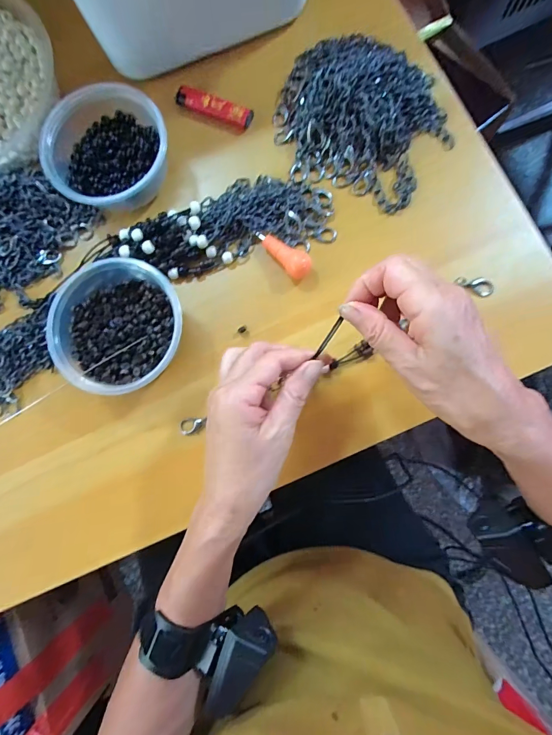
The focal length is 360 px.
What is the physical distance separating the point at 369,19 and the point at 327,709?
23.32 inches

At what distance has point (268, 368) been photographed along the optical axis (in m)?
0.240

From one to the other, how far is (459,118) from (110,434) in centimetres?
44.5

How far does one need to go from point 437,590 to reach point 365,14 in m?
0.595

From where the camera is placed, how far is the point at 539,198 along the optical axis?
2.904ft

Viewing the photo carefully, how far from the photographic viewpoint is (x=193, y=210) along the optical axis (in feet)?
1.072

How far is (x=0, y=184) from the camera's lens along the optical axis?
0.326 metres

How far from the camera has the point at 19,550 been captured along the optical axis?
326 millimetres

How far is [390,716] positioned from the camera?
0.714ft

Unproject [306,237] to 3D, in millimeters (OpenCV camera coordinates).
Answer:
(29, -123, 336)

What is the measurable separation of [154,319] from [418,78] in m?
0.331

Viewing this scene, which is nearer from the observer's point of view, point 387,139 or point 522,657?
point 387,139

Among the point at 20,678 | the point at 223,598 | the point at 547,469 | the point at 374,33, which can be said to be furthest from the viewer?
the point at 20,678

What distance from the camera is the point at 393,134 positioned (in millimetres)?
322

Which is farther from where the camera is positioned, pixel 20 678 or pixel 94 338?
pixel 20 678

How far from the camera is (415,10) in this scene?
0.507m

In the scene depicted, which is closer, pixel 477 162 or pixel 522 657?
pixel 477 162

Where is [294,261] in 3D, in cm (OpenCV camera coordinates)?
(1.7, -9.5, 31.8)

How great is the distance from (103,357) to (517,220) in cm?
39.0

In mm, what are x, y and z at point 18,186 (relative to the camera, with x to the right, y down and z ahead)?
(-237, -167, 328)

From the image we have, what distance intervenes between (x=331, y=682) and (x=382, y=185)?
0.412 meters

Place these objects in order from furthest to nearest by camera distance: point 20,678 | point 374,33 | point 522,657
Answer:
point 522,657 > point 20,678 > point 374,33

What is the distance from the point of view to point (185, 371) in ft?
1.075
